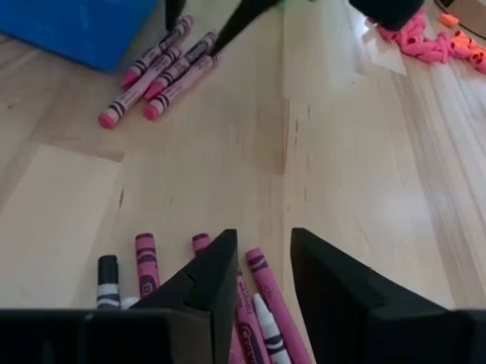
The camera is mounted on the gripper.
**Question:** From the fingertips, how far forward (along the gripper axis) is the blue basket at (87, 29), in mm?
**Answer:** 95mm

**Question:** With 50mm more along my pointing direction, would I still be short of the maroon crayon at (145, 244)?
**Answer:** no

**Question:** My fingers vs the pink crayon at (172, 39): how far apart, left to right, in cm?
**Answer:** left: 6cm

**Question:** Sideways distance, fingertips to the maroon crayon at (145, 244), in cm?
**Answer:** left: 5cm

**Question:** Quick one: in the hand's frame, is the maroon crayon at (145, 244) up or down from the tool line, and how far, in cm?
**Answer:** down: 2cm

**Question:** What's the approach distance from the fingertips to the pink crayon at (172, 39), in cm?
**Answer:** 15cm

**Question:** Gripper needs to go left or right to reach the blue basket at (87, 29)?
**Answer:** left

